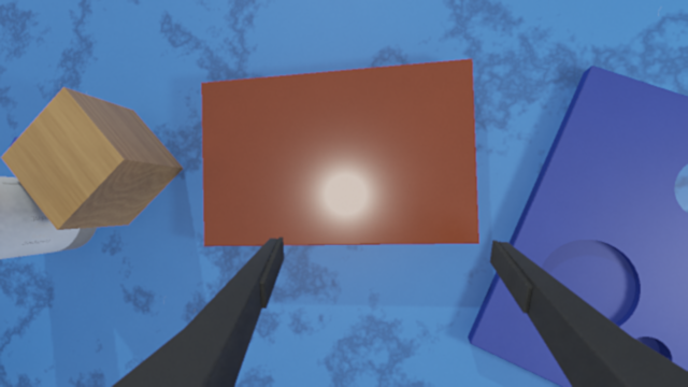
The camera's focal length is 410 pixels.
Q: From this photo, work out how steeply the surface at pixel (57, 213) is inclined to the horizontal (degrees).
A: 0°
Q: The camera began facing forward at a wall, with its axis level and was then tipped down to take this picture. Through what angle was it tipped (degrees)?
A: 79°
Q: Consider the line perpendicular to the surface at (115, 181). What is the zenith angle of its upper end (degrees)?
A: 90°
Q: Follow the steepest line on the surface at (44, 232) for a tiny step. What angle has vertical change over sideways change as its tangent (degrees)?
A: 90°
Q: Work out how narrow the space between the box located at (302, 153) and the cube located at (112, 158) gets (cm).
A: 3 cm
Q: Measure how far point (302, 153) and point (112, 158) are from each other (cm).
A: 10 cm
